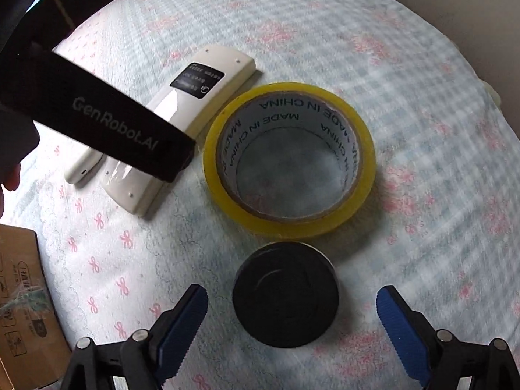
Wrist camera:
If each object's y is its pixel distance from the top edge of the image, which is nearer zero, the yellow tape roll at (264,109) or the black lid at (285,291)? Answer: the yellow tape roll
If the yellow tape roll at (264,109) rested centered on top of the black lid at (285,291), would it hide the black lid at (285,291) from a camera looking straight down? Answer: yes
